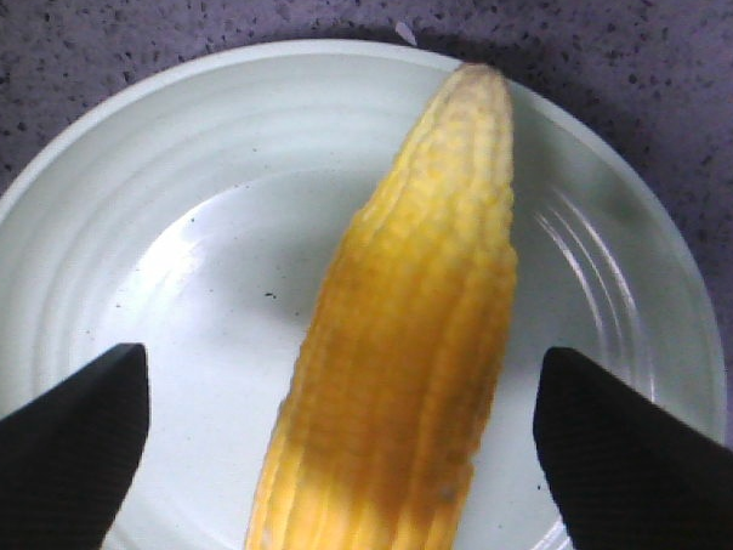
- Which way should the pale plate @ (175, 225) be pushed to move it toward the middle of the photo, left or right?
[A] right
[B] left
- A
- A puck slides from the pale plate @ (175, 225) horizontally toward the left border of the image. Will it go over the image's central vertical line?
[A] yes
[B] no
- B
